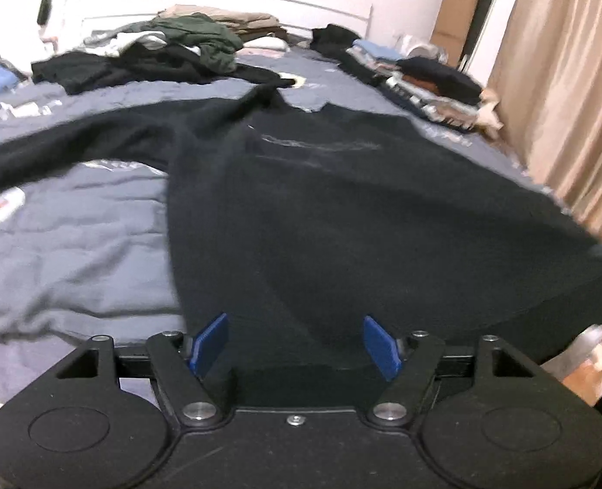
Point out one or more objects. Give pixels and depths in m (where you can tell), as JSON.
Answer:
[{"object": "black long-sleeved sweater", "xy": [352, 213], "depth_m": 0.349}, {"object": "beige curtain", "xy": [569, 105]}, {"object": "grey quilt", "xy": [49, 257], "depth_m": 0.224}]

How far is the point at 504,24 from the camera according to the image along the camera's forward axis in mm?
1273

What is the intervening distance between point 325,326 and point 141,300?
0.14 metres

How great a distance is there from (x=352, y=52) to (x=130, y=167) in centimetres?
123.6

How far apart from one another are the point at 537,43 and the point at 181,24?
1.66 m

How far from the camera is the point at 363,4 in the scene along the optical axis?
1566 mm

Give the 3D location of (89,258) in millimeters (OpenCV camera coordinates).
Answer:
(-182, 12, 236)

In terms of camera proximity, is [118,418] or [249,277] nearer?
[118,418]

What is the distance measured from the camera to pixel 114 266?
0.793 ft

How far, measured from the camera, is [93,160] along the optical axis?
1.135 feet

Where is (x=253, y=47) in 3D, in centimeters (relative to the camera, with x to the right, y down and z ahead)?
(-22.1, -92.3, 130.9)

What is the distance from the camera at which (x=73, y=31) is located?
1.19m

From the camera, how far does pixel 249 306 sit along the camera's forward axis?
0.776ft

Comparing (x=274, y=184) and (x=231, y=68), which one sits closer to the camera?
(x=274, y=184)

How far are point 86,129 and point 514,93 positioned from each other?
1.85m

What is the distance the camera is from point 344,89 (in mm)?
968

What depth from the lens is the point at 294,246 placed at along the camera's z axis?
29.1cm

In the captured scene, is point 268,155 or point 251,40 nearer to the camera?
point 268,155
